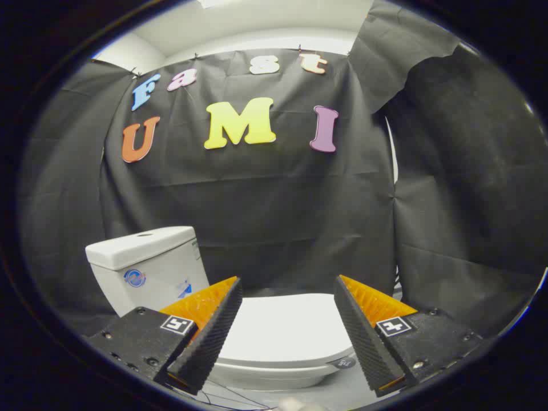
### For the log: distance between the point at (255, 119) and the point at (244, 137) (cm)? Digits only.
14.0

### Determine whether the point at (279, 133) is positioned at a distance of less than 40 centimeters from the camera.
No.

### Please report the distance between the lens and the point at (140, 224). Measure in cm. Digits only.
95.2

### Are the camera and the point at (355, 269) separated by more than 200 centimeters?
No.

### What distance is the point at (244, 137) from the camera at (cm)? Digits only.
93.7

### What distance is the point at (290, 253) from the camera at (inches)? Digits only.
40.8

